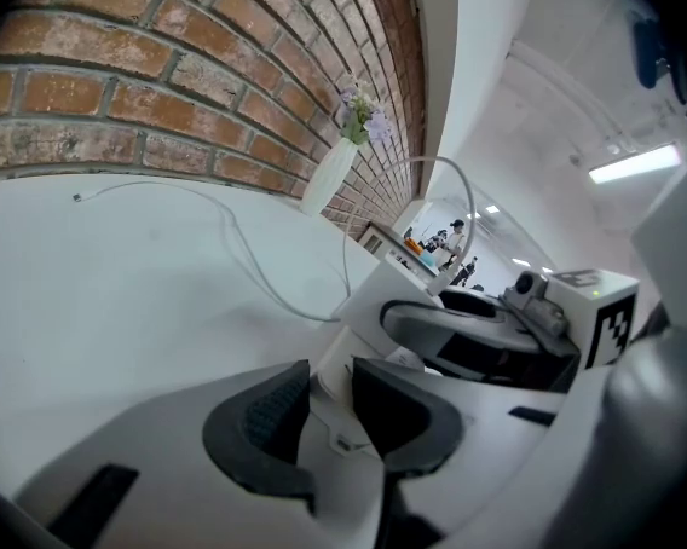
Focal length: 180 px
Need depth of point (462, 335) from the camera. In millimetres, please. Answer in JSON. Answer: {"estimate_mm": 90}
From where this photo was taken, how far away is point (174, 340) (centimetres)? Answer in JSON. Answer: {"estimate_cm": 9}
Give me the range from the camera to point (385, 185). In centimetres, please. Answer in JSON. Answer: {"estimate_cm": 115}
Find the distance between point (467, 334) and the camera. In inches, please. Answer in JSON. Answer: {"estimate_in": 4}
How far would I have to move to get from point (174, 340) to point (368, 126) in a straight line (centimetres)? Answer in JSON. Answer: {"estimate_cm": 46}
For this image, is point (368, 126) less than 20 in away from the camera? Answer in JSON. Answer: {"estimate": true}
